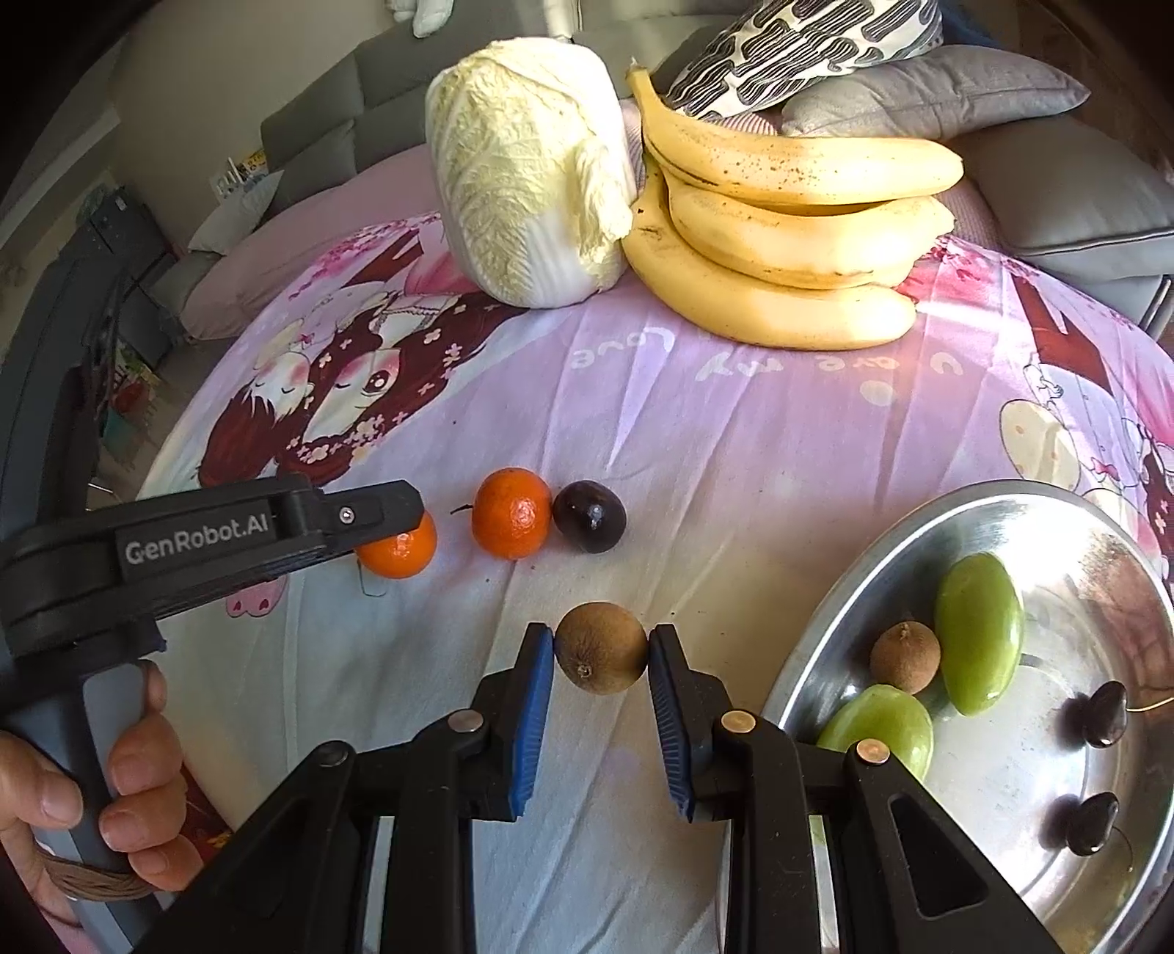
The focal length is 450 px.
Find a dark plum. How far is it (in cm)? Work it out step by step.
Location: (588, 514)
Endpoints: (560, 492), (620, 539)
Apparent size = √((620 − 560)² + (539 − 492)²) = 76 px
True size ≈ 2.9 cm
Depth = focal length × true size / apparent size = 450 × 2.9 / 76 = 17.2 cm
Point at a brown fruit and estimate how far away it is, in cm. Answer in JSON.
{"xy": [601, 643], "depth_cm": 11.4}
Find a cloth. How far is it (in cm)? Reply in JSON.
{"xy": [756, 468], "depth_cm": 17.8}
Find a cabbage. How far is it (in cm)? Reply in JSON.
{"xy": [536, 187], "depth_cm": 16.5}
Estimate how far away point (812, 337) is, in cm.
19.7
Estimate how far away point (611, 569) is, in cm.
17.5
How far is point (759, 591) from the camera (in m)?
0.156
